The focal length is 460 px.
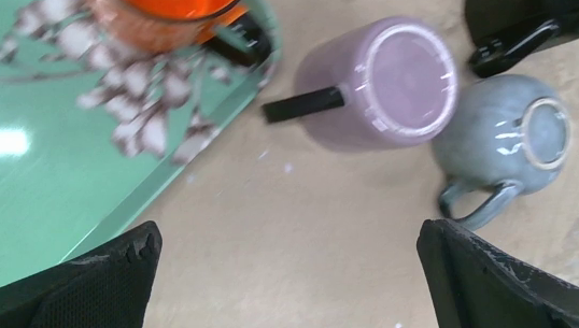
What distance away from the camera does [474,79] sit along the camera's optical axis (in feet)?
1.339

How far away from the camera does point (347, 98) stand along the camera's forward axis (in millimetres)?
275

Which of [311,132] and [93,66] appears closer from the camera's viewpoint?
[93,66]

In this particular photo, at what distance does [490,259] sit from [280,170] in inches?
9.58

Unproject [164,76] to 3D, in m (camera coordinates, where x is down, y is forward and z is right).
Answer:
(-0.057, 0.306, -0.081)

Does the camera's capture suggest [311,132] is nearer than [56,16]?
No

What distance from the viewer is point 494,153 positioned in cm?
32.4

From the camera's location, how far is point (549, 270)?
0.449m

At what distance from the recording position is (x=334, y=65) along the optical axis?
0.289m

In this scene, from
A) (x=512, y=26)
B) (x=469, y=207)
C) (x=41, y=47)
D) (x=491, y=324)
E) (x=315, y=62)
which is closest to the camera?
(x=491, y=324)

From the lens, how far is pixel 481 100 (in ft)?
1.096

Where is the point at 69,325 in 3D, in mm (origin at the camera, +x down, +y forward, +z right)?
(33, 100, -45)

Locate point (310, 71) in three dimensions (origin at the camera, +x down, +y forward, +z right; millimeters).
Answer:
(-64, 320, 15)

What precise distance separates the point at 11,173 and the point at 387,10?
11.52 inches

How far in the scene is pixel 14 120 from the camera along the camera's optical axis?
27.6cm

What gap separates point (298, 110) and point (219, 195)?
87 millimetres

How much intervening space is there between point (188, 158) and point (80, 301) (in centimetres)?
19.8

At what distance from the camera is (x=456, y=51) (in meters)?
0.402

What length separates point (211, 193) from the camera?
0.324 meters

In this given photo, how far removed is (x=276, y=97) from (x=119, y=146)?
0.367 ft

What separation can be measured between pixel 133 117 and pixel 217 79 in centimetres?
6.1

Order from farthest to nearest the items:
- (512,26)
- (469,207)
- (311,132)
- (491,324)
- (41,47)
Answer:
(469,207) → (512,26) → (311,132) → (41,47) → (491,324)
